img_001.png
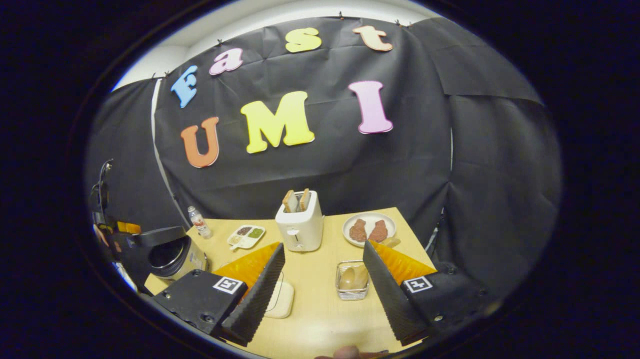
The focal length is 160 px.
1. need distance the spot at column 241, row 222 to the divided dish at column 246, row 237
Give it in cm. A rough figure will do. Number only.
19
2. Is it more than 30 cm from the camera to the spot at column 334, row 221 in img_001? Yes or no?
yes
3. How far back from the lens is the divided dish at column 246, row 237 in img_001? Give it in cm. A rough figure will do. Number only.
61
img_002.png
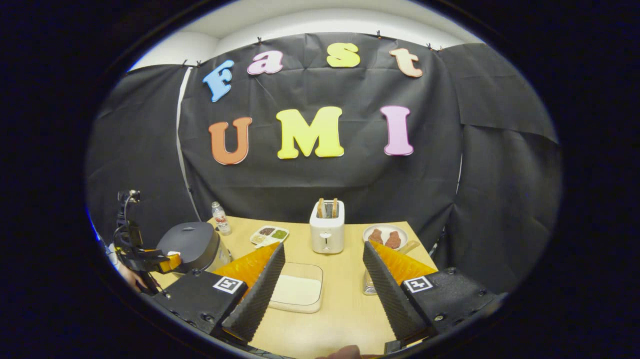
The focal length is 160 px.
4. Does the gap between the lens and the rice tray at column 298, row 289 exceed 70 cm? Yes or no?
no
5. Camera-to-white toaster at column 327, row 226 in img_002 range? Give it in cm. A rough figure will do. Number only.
54
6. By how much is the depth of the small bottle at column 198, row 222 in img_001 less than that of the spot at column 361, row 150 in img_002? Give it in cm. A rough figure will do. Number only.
25
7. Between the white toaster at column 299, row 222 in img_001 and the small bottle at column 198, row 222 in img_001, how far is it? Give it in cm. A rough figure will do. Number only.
53
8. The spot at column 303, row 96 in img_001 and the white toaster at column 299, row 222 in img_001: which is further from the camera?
spot at column 303, row 96 in img_001
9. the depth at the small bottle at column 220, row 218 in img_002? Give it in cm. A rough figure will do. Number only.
64
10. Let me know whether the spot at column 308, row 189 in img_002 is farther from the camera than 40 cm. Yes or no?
yes
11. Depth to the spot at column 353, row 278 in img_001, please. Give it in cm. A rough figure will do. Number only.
30
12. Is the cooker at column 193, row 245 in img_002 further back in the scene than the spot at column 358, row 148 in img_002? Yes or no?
no
